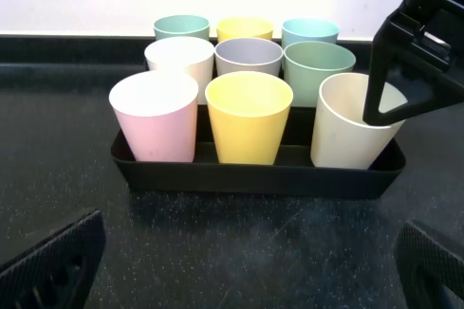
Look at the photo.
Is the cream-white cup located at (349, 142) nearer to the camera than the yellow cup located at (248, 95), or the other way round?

the cream-white cup

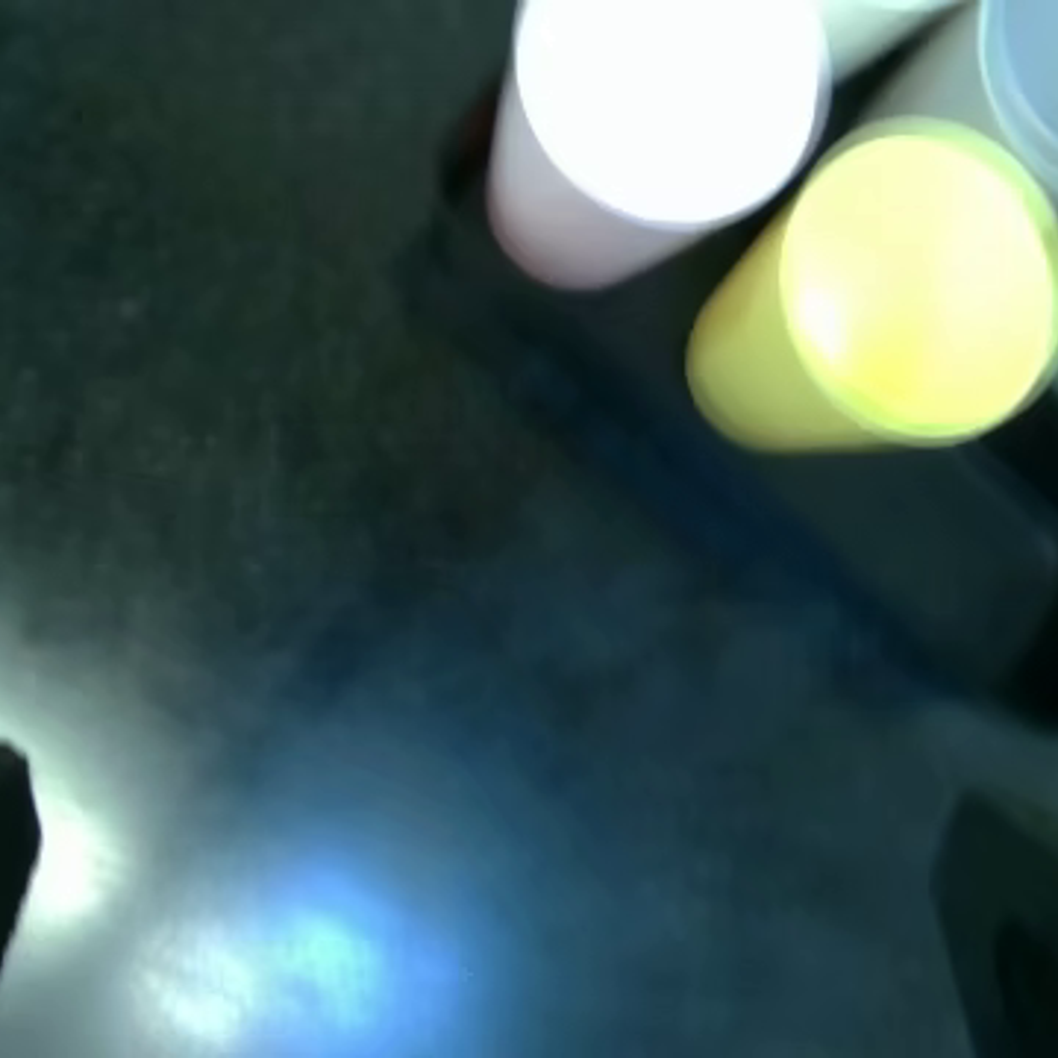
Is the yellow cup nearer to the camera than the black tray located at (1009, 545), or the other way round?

the yellow cup

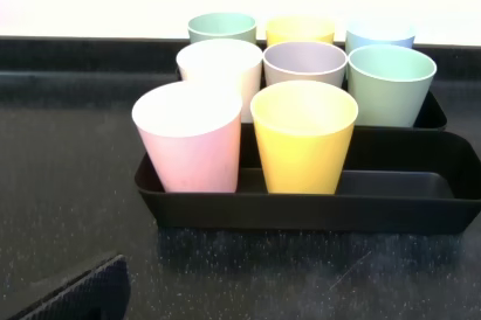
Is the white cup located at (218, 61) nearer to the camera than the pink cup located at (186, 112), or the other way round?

the pink cup

